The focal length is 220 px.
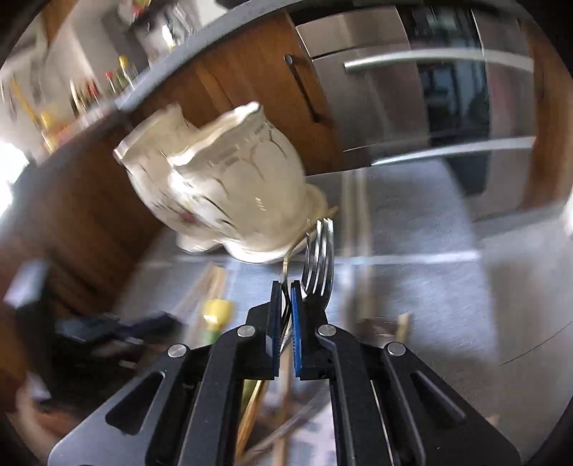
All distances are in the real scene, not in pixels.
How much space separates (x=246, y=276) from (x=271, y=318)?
0.379 feet

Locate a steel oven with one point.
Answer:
(430, 89)

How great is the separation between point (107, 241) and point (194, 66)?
0.416 metres

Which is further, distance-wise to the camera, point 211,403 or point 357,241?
point 357,241

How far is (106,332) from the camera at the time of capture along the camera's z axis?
145 mm

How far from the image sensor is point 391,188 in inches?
7.56

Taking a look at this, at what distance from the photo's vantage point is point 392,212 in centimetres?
17.4

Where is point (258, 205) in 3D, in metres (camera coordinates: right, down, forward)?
(-0.016, -0.020, 0.143)

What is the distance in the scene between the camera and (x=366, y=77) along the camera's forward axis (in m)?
0.314

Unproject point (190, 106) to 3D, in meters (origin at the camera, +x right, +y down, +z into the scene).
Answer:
(-0.208, -0.288, 0.401)

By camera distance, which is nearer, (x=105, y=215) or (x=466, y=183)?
(x=466, y=183)

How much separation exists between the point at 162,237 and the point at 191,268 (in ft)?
0.466

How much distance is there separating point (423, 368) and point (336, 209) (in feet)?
0.540

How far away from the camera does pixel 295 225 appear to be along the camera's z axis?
0.556ft

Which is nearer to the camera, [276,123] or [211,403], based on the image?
[211,403]

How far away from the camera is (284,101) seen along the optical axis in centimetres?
38.2

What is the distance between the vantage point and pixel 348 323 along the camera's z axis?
0.426ft

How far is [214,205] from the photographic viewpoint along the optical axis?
0.454 feet
